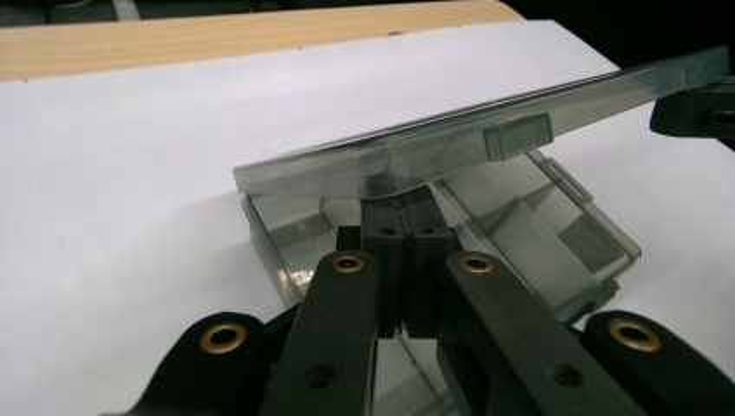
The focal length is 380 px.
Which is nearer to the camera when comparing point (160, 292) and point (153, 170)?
point (160, 292)

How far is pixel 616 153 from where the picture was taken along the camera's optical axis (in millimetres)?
361

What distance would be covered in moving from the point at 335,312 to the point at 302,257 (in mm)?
158

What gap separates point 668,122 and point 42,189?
12.75 inches

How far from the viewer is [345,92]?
317mm

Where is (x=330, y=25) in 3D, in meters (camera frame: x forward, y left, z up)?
(0.416, 0.042, 0.204)

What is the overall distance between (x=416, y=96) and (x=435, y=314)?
0.285 meters

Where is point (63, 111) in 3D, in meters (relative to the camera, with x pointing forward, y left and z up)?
(0.238, 0.195, 0.062)

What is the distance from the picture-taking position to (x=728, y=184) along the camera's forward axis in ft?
1.234

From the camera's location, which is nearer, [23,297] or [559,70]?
[23,297]

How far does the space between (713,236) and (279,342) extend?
399mm

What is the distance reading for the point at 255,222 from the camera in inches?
7.09

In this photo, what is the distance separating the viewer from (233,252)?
8.23 inches

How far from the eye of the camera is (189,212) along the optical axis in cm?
21.7

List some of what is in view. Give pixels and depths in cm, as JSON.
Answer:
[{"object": "lid", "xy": [484, 134], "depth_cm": 9.1}]

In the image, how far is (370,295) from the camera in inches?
2.61

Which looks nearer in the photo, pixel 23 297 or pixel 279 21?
pixel 23 297

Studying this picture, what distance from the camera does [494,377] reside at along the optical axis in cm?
5.6
